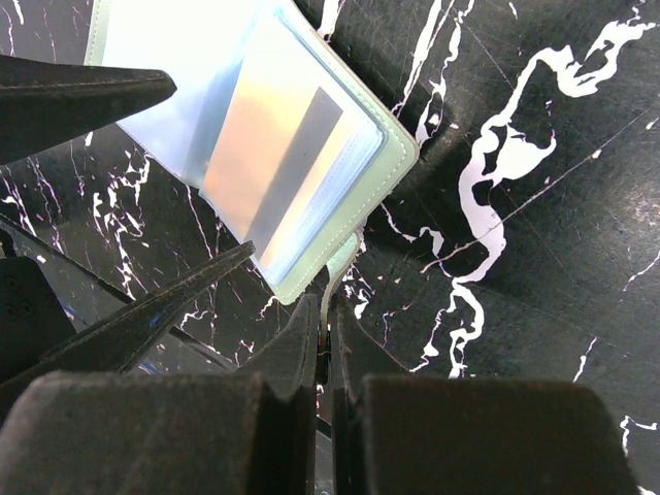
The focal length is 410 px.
distance from camera to the point at 202,363:
31.2 centimetres
distance from camera to the point at 177,131:
19.0 centimetres
distance from camera to the point at 189,227:
23.3 centimetres
distance from camera to the point at 63,124:
13.8 centimetres
distance from camera to the point at 25,118:
12.4 centimetres
distance from camera to the point at 530,133:
12.8 centimetres
the point at 204,41 range from camera:
16.3 centimetres
Distance (the point at 63,124, the point at 202,363):
21.7 centimetres
